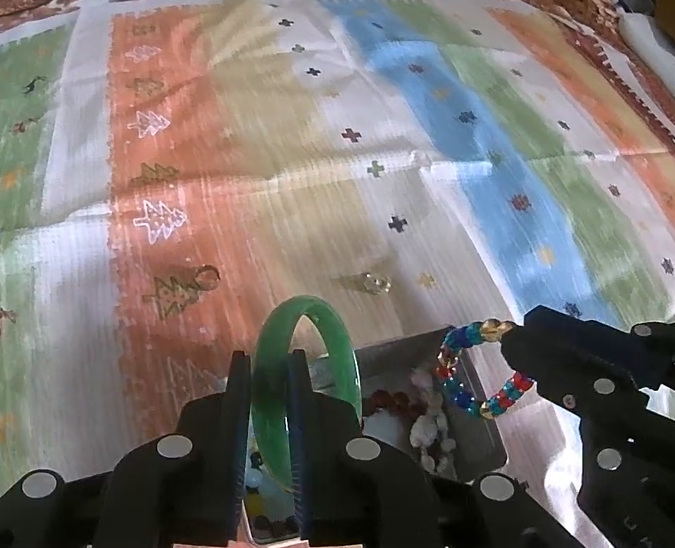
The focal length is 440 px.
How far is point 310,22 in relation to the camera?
523 mm

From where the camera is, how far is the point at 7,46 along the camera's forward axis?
42.5 centimetres

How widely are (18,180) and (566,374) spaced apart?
0.428 metres

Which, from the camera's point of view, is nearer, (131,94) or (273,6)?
(131,94)

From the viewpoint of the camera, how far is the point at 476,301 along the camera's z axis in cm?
33.0

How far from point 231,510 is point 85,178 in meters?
0.363

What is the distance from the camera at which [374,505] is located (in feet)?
0.215

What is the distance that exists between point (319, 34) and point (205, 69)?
16.8cm

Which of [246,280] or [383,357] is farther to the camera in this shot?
[246,280]

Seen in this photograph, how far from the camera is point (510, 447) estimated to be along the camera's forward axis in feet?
0.872

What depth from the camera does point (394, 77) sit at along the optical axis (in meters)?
0.481

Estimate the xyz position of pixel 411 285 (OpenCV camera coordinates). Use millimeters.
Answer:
(58, 9, 336)

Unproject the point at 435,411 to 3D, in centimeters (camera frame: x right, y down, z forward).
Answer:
(6.6, 8.9, 27.0)

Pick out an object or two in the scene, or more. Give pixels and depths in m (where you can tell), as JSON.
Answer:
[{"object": "striped cloth", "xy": [402, 161], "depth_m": 0.391}, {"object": "multicoloured bead bracelet", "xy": [476, 370]}]

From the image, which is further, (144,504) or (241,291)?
(241,291)

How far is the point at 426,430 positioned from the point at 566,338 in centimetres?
15.0

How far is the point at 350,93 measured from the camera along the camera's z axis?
44.5cm

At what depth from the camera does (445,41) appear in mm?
565
